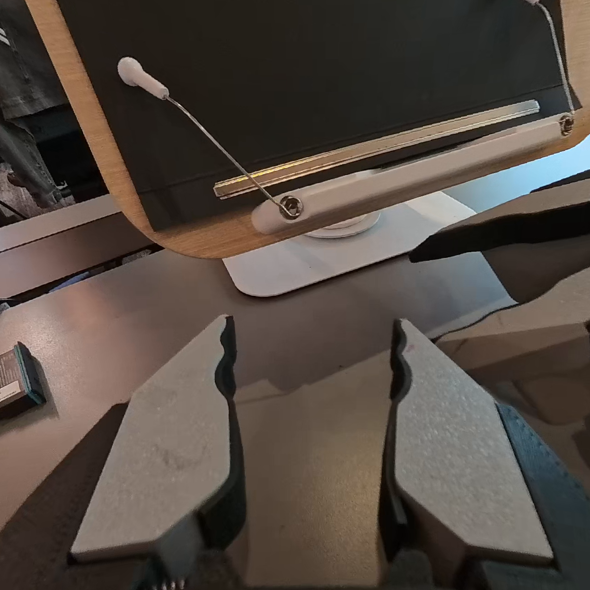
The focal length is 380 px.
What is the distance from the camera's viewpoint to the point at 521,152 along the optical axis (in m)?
0.24

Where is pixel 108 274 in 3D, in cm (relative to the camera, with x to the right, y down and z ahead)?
(-16.2, -1.2, 35.3)

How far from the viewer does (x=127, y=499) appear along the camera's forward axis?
0.07 m

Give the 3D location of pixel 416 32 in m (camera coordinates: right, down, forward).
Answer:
(0.069, -0.141, 0.235)

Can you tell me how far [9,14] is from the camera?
1340 mm

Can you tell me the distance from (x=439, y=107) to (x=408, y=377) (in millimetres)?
201

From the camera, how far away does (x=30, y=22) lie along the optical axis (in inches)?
53.89

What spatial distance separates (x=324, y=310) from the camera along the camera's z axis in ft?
0.91

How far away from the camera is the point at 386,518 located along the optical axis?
147 mm

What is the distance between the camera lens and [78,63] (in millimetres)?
191

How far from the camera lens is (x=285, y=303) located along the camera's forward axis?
29.0cm

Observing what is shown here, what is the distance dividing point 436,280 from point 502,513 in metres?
0.24

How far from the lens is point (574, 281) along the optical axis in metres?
0.12

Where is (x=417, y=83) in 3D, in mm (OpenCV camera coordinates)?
(71, -116, 236)
